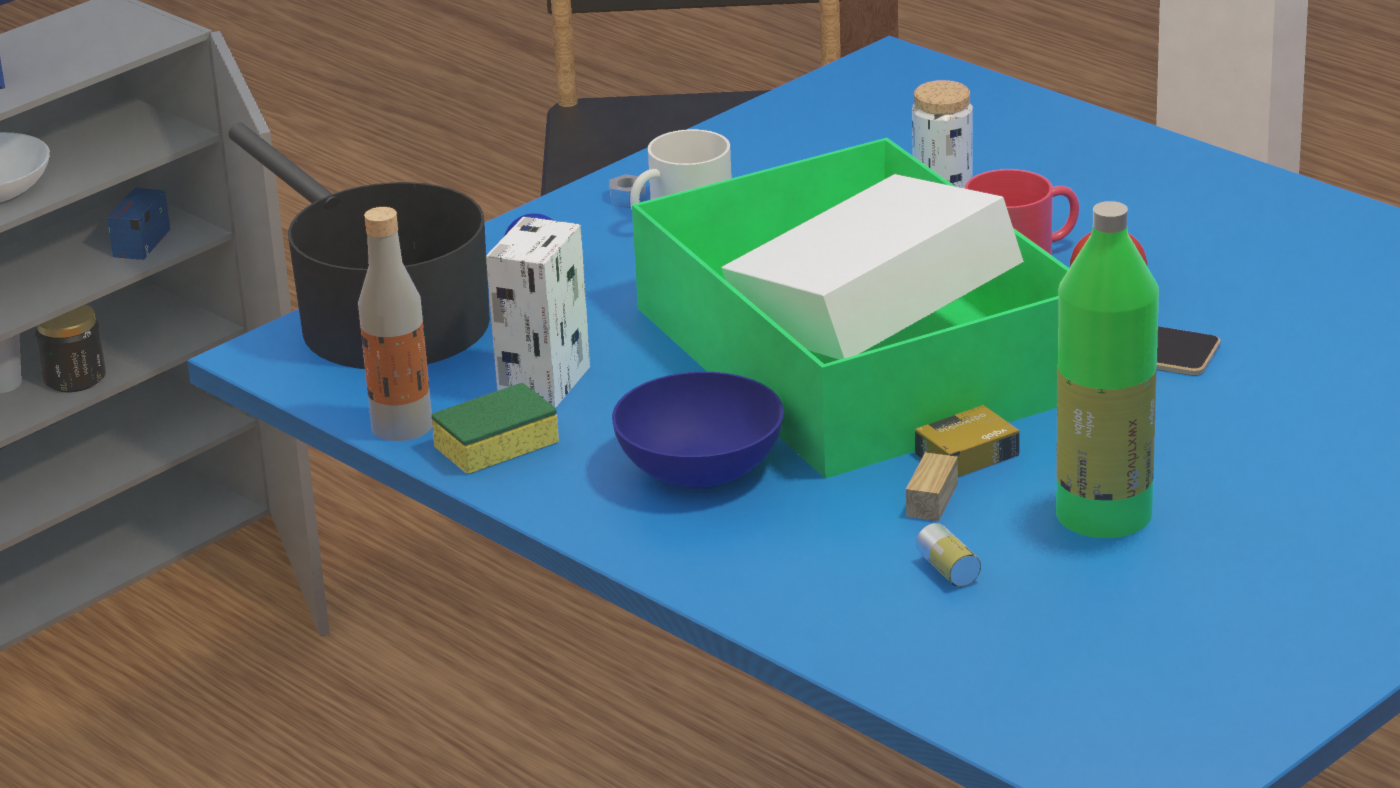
point-to-point distance the battery seen at (948, 555)–the nut seen at (624, 190) = 84 cm
the box seen at (877, 263)/the nut seen at (624, 190) farther from lens = The nut
the point at (659, 173) vs the battery seen at (948, 555) closest = The battery seen at (948, 555)
3D dist the box seen at (877, 263) to the point at (148, 71) = 162 cm
the point at (780, 429) camera depth = 307 cm
